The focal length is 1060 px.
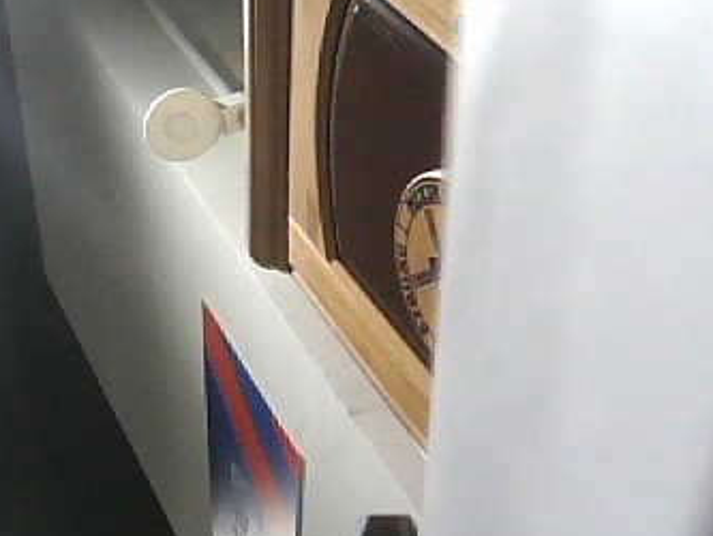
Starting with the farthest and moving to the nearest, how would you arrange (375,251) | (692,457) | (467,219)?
(375,251), (467,219), (692,457)

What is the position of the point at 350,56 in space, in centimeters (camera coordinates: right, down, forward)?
(-0.4, -18.4, 94.3)

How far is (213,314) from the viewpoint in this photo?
5.787ft

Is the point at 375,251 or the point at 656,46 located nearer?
the point at 656,46

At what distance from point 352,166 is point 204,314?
34.03 inches

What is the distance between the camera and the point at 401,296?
984 mm

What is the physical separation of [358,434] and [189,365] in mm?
812

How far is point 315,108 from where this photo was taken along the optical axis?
3.546ft

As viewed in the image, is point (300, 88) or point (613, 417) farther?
point (300, 88)

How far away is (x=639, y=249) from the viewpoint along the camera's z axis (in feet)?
0.160

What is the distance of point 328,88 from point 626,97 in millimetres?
975

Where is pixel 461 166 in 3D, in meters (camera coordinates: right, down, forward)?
(0.007, -0.006, 0.066)

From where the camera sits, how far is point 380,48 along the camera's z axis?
34.99 inches

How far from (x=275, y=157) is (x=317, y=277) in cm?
15.3

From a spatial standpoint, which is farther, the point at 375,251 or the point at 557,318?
the point at 375,251

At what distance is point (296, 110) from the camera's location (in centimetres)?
116.4

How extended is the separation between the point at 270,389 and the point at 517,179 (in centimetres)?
153.4

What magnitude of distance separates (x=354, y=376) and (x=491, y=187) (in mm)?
1250

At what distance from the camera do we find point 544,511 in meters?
0.059

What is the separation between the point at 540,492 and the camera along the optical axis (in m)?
0.059

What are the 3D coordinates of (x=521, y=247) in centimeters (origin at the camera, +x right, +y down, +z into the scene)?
(0.9, -0.1, 6.0)

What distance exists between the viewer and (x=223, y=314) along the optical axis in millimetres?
1694

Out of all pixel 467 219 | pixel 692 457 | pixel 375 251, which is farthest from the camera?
pixel 375 251
